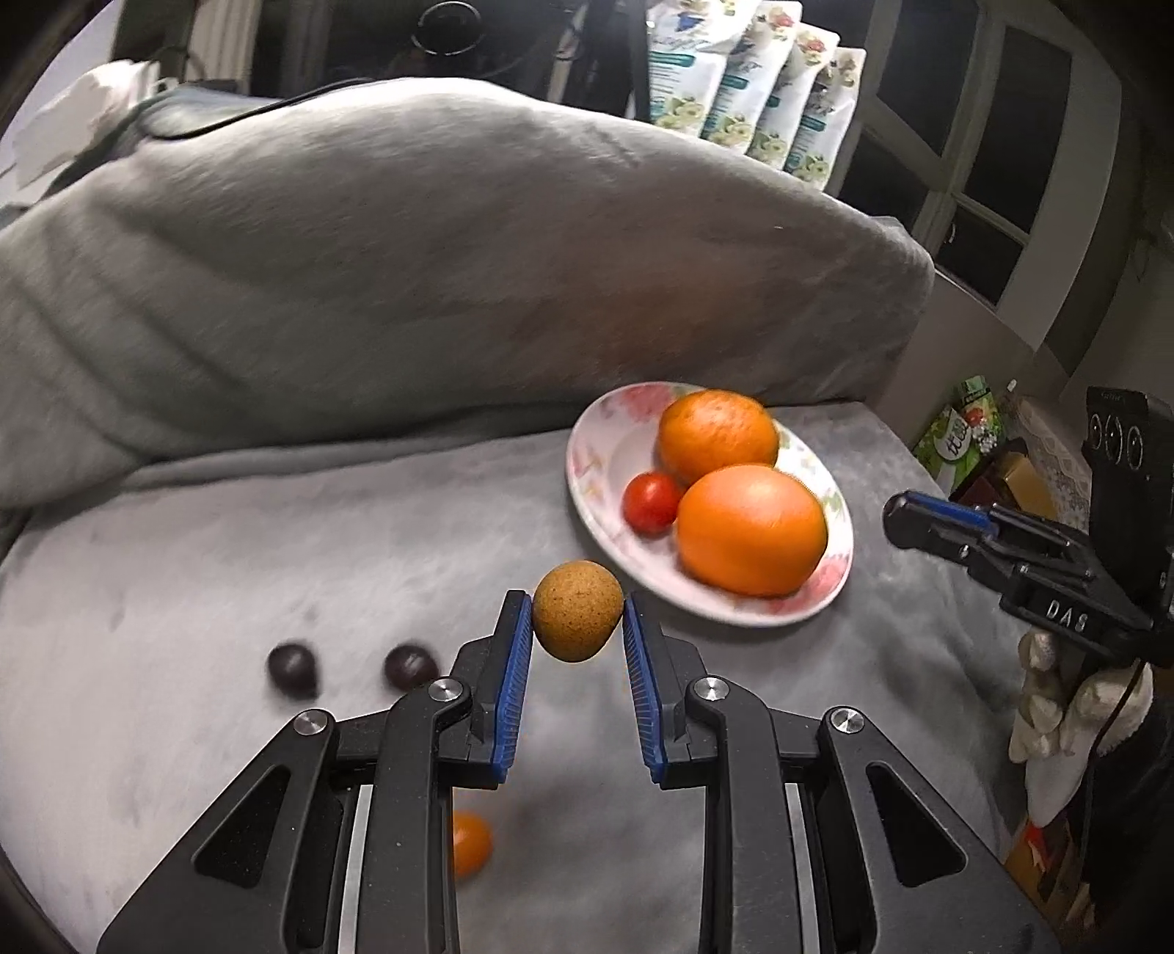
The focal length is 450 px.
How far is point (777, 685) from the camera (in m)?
0.19
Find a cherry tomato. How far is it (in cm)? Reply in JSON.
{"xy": [650, 501], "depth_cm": 22.7}
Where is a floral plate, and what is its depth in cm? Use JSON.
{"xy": [599, 470], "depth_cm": 24.2}
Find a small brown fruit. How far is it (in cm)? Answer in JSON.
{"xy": [578, 618], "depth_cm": 11.2}
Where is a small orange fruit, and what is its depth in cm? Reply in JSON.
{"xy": [470, 842], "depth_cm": 11.5}
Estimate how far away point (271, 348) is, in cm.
17.0
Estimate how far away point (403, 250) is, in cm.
16.3
